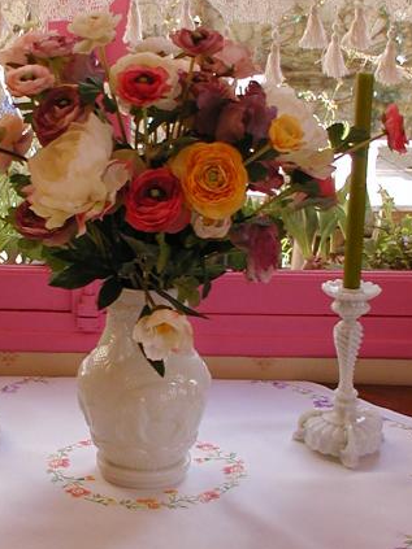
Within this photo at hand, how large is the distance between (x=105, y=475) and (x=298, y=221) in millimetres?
680

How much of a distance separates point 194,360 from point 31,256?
25cm

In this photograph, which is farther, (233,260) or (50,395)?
(50,395)

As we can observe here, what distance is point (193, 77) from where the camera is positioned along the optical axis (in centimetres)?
115

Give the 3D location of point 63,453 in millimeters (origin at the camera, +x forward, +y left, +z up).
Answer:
(1449, 200, -251)

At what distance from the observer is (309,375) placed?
72.1 inches

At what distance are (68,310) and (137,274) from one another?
61cm

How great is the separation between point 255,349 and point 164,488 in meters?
0.51

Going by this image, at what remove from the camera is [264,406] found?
65.3 inches

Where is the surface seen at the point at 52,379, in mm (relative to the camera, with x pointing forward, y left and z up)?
(1770, 262, -180)

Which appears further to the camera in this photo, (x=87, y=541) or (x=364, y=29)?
(x=364, y=29)

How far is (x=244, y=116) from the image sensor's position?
1.14 m

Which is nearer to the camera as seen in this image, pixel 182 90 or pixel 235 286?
pixel 182 90

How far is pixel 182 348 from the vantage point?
1.15 m

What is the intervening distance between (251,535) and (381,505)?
0.19 metres

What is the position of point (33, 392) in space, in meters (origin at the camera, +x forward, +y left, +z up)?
(1.70, 0.28, -0.19)

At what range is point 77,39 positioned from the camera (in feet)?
3.84

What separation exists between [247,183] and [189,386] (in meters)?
0.29

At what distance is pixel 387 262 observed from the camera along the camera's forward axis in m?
1.88

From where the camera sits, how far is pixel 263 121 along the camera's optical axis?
1154mm

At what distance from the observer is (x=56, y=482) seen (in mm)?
1360
